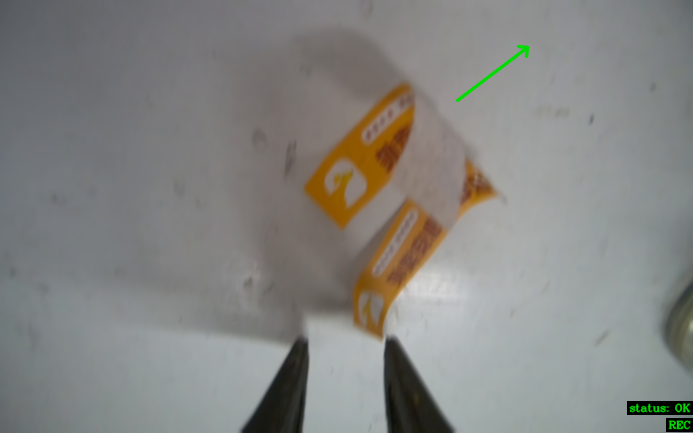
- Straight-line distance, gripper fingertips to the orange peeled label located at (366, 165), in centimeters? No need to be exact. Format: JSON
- {"answer_cm": 7}
